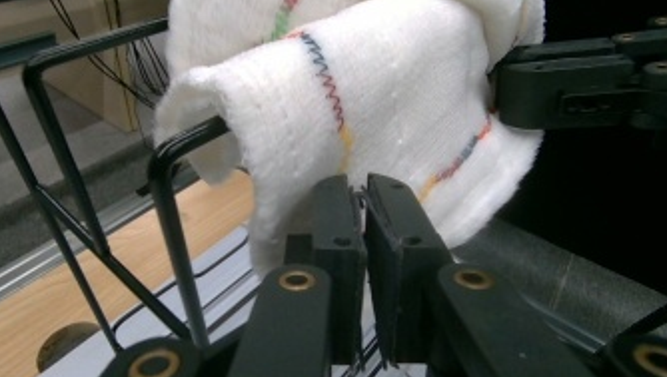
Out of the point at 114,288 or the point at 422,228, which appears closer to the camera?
the point at 422,228

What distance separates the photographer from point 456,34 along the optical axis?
15.0cm

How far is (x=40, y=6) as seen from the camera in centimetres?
110.7

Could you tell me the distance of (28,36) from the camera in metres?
1.117

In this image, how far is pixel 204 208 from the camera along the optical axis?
0.450 meters

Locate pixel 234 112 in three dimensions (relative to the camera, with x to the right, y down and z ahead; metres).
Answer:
(-0.024, -0.018, 0.104)

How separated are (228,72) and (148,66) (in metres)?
1.648

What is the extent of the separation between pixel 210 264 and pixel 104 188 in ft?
3.621

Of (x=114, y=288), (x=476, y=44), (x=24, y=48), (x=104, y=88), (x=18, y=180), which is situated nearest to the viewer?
(x=476, y=44)

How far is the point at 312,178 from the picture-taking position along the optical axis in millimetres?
119

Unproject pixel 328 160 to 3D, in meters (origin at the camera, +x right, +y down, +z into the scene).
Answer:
(-0.002, -0.008, 0.120)

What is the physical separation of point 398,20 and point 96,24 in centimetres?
139.4

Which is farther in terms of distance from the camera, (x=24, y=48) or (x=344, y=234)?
(x=24, y=48)

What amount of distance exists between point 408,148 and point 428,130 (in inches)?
0.43

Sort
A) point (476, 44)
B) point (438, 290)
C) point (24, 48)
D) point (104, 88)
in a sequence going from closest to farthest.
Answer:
point (438, 290) → point (476, 44) → point (24, 48) → point (104, 88)

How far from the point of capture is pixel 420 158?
0.153 metres

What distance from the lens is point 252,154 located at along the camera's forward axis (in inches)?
4.24

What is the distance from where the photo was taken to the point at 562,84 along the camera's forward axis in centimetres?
15.8

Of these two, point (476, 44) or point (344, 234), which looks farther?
point (476, 44)

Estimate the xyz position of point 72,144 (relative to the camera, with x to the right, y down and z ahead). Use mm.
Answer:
(-895, -151, 1438)

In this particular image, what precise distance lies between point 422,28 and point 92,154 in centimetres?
153.2

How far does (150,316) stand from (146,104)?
4.359ft

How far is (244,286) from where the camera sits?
36.9cm
